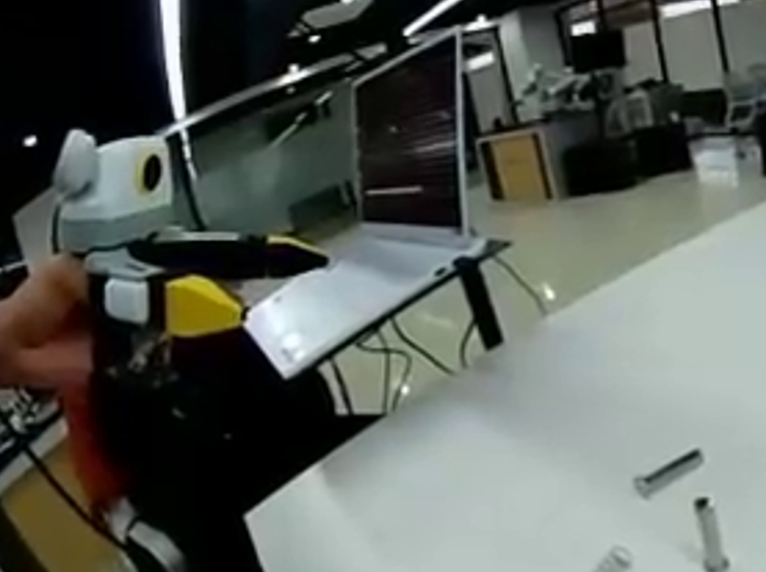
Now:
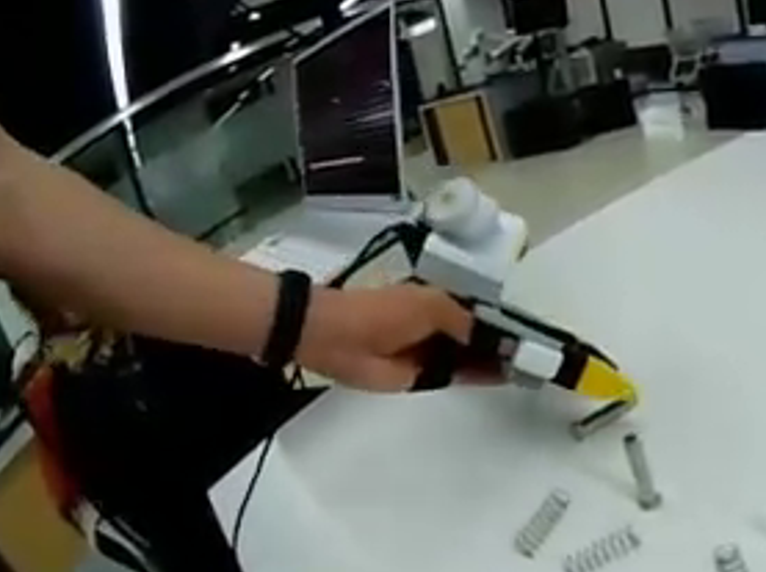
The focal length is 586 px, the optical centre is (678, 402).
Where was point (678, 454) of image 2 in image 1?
[744, 517]
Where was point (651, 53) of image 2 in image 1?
[707, 97]
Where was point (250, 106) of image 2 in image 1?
[307, 128]
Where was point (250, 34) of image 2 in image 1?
[309, 57]
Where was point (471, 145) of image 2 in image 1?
[527, 181]
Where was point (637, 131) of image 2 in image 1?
[692, 174]
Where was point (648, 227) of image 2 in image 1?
[711, 276]
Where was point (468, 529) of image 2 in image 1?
out of view
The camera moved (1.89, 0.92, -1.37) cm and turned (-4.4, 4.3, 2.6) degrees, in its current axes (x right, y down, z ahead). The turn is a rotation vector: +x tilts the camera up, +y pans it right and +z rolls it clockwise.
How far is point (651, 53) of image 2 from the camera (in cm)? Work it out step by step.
Same point in image 1: (707, 97)
Lens distortion: too large to triangulate
Depth by eye: about 487.8 cm
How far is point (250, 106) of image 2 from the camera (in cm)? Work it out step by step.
Same point in image 1: (307, 128)
Lens distortion: too large to triangulate
Depth by eye: about 414.1 cm
